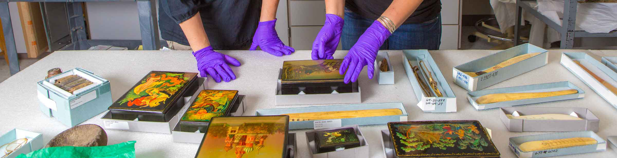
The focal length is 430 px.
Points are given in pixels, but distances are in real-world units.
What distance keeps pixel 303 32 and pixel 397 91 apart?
1904 millimetres

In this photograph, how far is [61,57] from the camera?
155cm

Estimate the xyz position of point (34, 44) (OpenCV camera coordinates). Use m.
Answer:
(-2.16, -0.27, 3.37)

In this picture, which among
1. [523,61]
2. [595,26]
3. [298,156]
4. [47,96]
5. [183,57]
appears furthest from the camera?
[595,26]

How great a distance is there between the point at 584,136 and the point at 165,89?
3.22 ft

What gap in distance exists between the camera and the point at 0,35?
3.16 m

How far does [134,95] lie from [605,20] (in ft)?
7.85

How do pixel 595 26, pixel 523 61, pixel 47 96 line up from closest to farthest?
pixel 47 96 → pixel 523 61 → pixel 595 26

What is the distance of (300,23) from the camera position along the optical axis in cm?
302

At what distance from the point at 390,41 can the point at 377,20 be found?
12.6 inches

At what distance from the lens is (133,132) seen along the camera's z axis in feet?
3.34

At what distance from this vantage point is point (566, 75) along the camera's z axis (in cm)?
127

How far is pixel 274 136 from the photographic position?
850 millimetres

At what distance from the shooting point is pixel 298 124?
3.28 feet

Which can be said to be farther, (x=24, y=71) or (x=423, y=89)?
(x=24, y=71)

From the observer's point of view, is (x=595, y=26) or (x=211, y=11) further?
(x=595, y=26)

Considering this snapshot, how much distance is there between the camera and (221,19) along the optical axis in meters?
1.65

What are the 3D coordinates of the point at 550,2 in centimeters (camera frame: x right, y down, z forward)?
(150, -47, 263)

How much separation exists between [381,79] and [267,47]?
1.64 ft

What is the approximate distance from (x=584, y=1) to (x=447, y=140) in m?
2.00

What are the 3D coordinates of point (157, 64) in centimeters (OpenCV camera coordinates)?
(-52, -5, 147)

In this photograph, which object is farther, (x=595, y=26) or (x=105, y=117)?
(x=595, y=26)

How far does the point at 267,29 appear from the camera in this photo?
5.23ft
